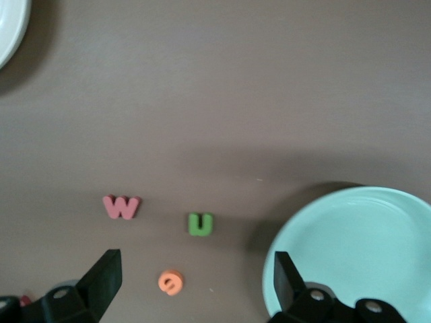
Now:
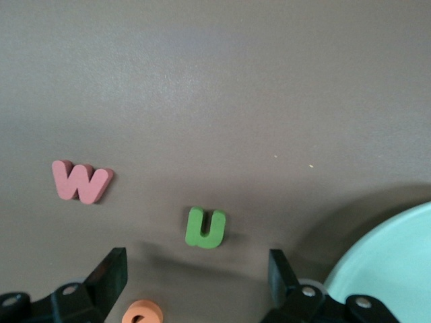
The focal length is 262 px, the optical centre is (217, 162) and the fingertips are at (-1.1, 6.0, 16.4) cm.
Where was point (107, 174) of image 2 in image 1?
[136, 200]
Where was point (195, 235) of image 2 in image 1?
[195, 229]
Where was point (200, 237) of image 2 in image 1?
[198, 230]
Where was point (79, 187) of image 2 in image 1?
[121, 210]
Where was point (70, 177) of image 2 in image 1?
[115, 205]
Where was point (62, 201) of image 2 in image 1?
[112, 219]
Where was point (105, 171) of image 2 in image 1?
[135, 199]
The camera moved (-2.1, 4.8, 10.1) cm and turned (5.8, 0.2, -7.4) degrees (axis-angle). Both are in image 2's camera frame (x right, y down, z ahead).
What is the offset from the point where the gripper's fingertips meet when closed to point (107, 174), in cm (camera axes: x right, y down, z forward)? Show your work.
In image 1: (136, 200)
Lens distortion: small
With the camera's turn undone = (136, 200) rotated by (-5.8, -0.2, 7.4) degrees = (127, 216)
Disparity in y = 216 - 174 = 42 px
Pixels from centre = 216 - 162 = 54 px
Depth = (focal length × move down - pixels from centre × move ahead) / disparity = (262 × 4.8 - 54 × 10.1) / 42 = (1257.6 - 545.4) / 42 = 712.2 / 42 = 17.0 cm
Right of the camera = (x - centre x) × depth / focal length = (107 - 217) × 17.0 / 262 = -7.1 cm
Down from the camera = (y - centre y) × depth / focal length = (174 - 162) × 17.0 / 262 = 0.8 cm
From the fingertips = (right, down, depth) - fingertips = (-7.1, 0.8, 17.0) - (-1.1, 6.0, 16.4) = (-6.0, -5.2, 0.6) cm
Between the fingers? no
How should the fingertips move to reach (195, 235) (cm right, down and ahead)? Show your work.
In image 1: (195, 229)
Lens distortion: small
With the camera's turn undone = (195, 229) rotated by (-5.8, -0.2, 7.4) degrees = (183, 254)
Disparity in y = 254 - 235 = 19 px
Pixels from centre = 254 - 162 = 92 px
Depth = (focal length × move down - pixels from centre × move ahead) / disparity = (262 × 4.8 - 92 × 10.1) / 19 = (1257.6 - 929.2) / 19 = 328.4 / 19 = 17.3 cm
Right of the camera = (x - centre x) × depth / focal length = (195 - 217) × 17.3 / 262 = -1.5 cm
Down from the camera = (y - centre y) × depth / focal length = (235 - 162) × 17.3 / 262 = 4.8 cm
From the fingertips = (right, down, depth) - fingertips = (-1.5, 4.8, 17.3) - (-1.1, 6.0, 16.4) = (-0.4, -1.2, 0.9) cm
Between the fingers? maybe
